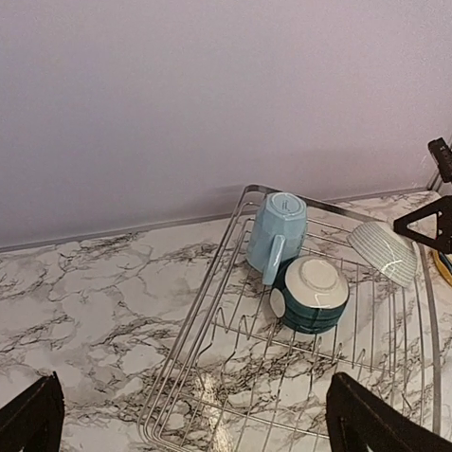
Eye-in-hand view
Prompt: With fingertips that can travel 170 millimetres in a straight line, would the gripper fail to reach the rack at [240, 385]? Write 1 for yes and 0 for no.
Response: 1

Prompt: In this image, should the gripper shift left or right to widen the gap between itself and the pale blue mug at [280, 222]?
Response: left

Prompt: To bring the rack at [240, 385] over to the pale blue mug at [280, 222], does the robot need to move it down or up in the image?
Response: up

